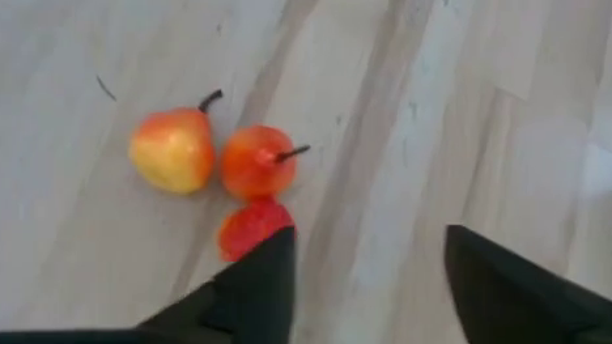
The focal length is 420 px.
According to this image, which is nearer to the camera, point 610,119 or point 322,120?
point 322,120

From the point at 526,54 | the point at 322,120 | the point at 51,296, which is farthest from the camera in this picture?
the point at 526,54

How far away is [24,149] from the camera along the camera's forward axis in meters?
0.17

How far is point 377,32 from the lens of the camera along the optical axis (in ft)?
0.69

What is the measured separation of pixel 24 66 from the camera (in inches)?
6.75

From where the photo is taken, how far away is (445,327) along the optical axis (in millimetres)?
197

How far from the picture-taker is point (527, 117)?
22.5 cm

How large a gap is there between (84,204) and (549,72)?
0.805 feet

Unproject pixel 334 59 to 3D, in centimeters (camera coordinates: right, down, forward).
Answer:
(1.4, -5.4, 20.3)

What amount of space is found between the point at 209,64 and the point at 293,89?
3.9 cm

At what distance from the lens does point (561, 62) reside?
0.777 ft

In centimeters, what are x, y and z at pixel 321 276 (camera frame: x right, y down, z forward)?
(0.7, 4.6, 18.7)

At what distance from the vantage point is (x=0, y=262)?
161mm

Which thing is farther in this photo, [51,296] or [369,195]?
[369,195]

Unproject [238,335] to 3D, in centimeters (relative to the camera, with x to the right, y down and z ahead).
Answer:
(-1.0, 2.4, 6.2)

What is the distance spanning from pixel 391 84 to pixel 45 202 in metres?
0.16

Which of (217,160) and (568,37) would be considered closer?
(217,160)

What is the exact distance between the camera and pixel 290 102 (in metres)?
0.20

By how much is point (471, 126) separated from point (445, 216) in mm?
50

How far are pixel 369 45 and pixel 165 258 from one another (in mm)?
136

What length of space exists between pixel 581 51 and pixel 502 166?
96 millimetres

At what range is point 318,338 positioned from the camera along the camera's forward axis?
7.20 inches

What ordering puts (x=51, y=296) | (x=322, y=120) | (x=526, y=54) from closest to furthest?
(x=51, y=296)
(x=322, y=120)
(x=526, y=54)
